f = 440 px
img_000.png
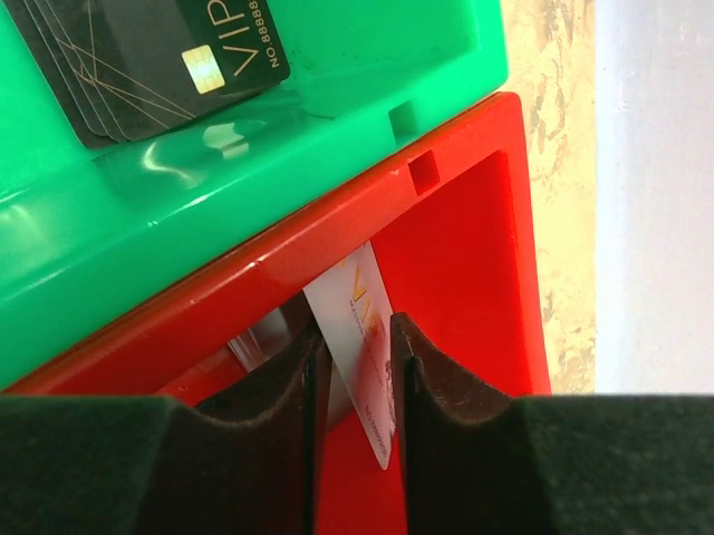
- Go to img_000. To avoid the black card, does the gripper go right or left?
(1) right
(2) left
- 1
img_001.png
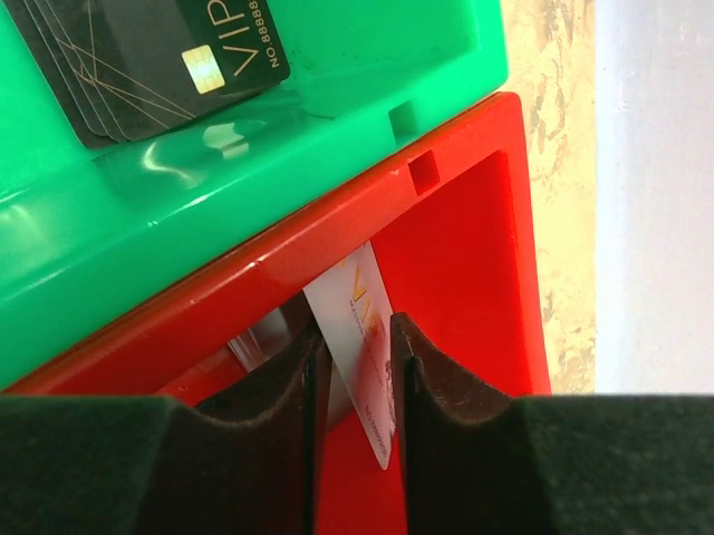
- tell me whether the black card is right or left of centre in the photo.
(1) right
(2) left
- 2
